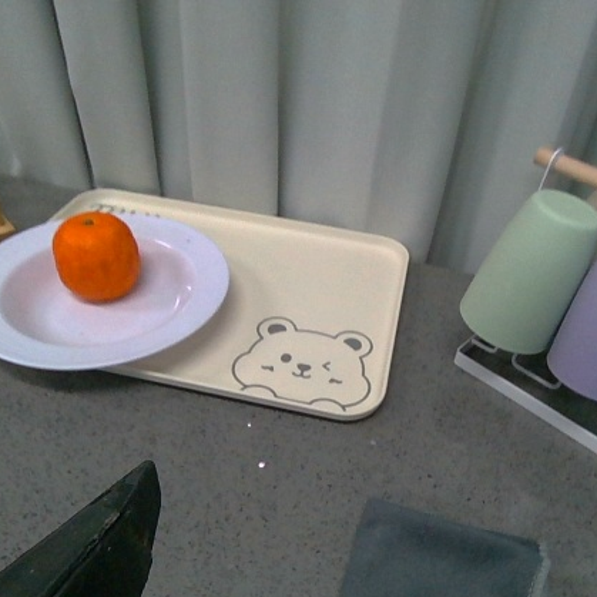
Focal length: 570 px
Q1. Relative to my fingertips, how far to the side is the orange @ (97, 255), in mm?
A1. 209 mm left

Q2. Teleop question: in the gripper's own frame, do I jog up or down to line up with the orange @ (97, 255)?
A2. down

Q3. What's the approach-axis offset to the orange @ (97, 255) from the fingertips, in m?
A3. 0.378 m

